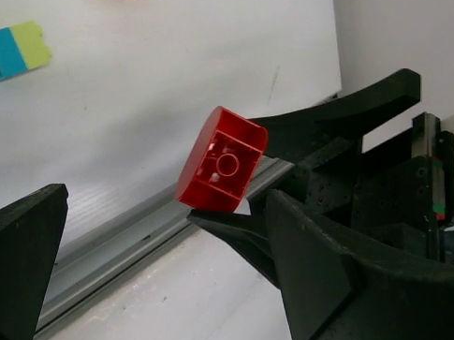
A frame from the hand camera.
Q1. If someone said the teal-and-lime brick at (8,51) is to the right of the red half-round plastic brick at (229,146) in this photo, would they be wrong?
A1. yes

Q2. Sweeping your eyes left to right across the picture, which one do you see second, the red half-round plastic brick at (229,146) or the lime-green brick at (27,33)?
A2. the red half-round plastic brick

Q3. Viewing this photo on a small screen that starts at the top and scrolls down, which of the red half-round plastic brick at (229,146) or the lime-green brick at (27,33) comes into view first?
A3. the lime-green brick

Q4. If you cut the photo in half but wanted to keep the teal-and-lime brick at (8,51), which half would you throw away, right or left?
A4. right

Q5. To drag the lime-green brick at (27,33) toward the centre of the photo, which way should it be pulled, right or left?
A5. right

